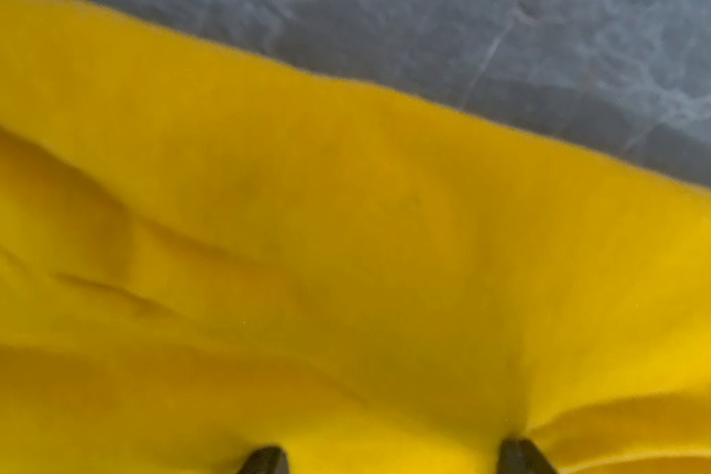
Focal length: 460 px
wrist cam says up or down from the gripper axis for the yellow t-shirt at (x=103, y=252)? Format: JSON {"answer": "up"}
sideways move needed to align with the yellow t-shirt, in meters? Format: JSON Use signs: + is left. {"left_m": 0.044}
